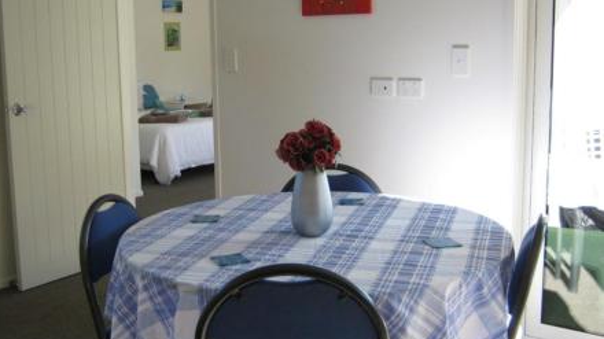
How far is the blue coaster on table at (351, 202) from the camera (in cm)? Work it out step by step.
Endpoints: (337, 202), (364, 201)
Real size ≈ 10.4 cm
Size in pixels = √((364 − 337)² + (202 − 201)²) = 27 px
Focal length ≈ 730 px
Distance from the camera = focal length × real size ÷ size in pixels = 730 × 10.4 ÷ 27 = 281.2 cm
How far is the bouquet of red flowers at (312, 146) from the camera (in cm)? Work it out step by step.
Endpoints: (276, 147), (341, 147)
Real size ≈ 19.8 cm
Size in pixels = 341 − 276 = 65 px
Distance from the camera = focal length × real size ÷ size in pixels = 730 × 19.8 ÷ 65 = 222.4 cm
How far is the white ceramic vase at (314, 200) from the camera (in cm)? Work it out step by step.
Endpoints: (312, 170), (311, 237)
Real size ≈ 21.0 cm
Size in pixels = √((312 − 311)² + (237 − 170)²) = 67 px
Distance from the camera = focal length × real size ÷ size in pixels = 730 × 21.0 ÷ 67 = 228.8 cm
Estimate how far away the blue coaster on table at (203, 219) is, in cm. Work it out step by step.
Endpoints: (191, 219), (219, 219)
Real size ≈ 10.2 cm
Size in pixels = 219 − 191 = 28 px
Distance from the camera = focal length × real size ÷ size in pixels = 730 × 10.2 ÷ 28 = 265.9 cm
